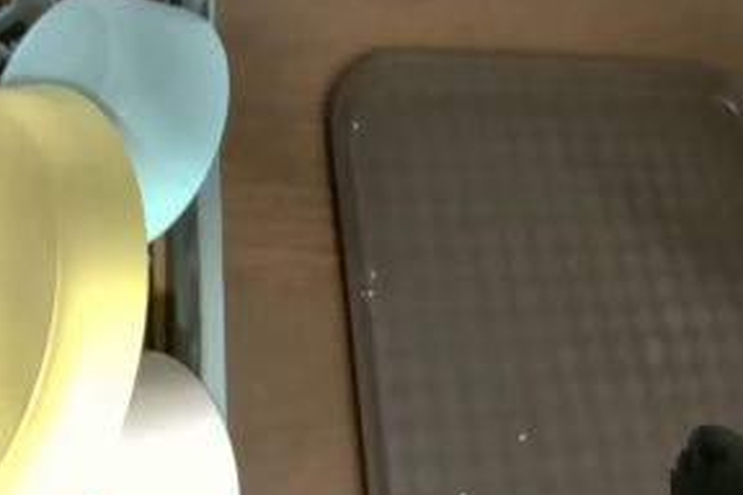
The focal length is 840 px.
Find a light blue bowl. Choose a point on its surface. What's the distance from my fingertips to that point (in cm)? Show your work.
Where the fingertips would meet: pixel (286, 465), depth ≈ 9.5 cm
Light blue bowl: pixel (130, 50), depth ≈ 33.3 cm
Ahead = object depth − fingertip depth = 33.3 − 9.5 = 23.8 cm
Right of the fingertips ≈ -6.5 cm
Down from the fingertips ≈ -8.1 cm
Straight-line distance = √(ahead² + right² + down²) = √(23.8² + (-6.5)² + (-8.1)²) = 26.0 cm
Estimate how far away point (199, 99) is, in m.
0.35
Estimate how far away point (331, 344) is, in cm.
42.9
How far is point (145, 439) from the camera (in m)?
0.29
